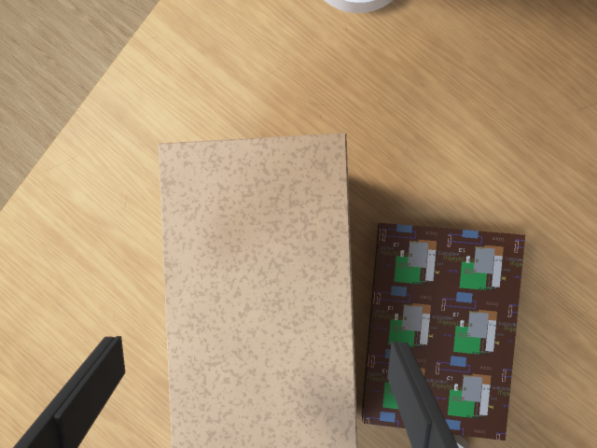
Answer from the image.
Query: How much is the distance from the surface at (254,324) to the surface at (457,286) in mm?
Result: 203
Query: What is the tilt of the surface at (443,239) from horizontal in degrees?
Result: 0
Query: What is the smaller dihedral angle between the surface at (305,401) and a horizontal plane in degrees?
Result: 0
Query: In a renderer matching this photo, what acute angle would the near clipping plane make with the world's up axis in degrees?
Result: 85
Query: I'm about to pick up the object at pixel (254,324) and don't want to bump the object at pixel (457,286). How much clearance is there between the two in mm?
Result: 12
